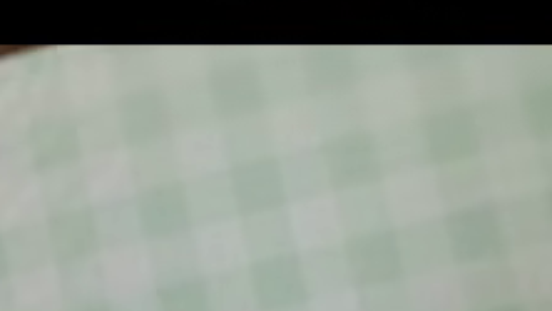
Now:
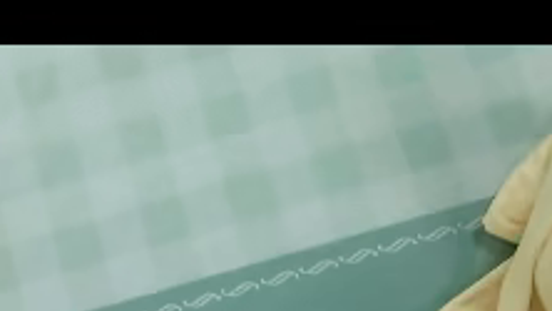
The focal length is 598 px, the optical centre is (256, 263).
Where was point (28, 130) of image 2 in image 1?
[67, 291]
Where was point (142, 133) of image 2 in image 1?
[188, 301]
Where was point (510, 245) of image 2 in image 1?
out of view
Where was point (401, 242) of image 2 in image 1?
out of view
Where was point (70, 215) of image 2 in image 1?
out of view
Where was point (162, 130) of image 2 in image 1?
[209, 299]
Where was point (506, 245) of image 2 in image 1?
out of view
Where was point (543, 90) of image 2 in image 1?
out of view
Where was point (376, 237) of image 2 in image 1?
out of view
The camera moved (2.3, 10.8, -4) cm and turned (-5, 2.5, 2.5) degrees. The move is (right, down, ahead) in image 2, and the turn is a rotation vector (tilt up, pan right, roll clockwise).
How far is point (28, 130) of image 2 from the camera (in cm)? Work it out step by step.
In image 1: (67, 291)
Lens distortion: small
With the camera's turn undone = (67, 291) rotated by (5, -2.5, -2.5) degrees = (38, 248)
Shift in y = 248 - 130 = 118 px
Pixels from centre = 248 - 263 = -15 px
Depth = (focal length * move down - pixels from centre * move ahead) / shift = (598 * 10.8 - (-15) * (-4)) / 118 = (6458.4 - 60) / 118 = 6398.4 / 118 = 54.2 cm
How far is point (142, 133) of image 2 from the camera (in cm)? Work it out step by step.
In image 1: (188, 301)
Lens distortion: small
With the camera's turn undone = (188, 301) rotated by (5, -2.5, -2.5) degrees = (162, 252)
Shift in y = 252 - 133 = 119 px
Pixels from centre = 252 - 263 = -11 px
Depth = (focal length * move down - pixels from centre * move ahead) / shift = (598 * 10.8 - (-11) * (-4)) / 119 = (6458.4 - 44) / 119 = 6414.4 / 119 = 53.9 cm
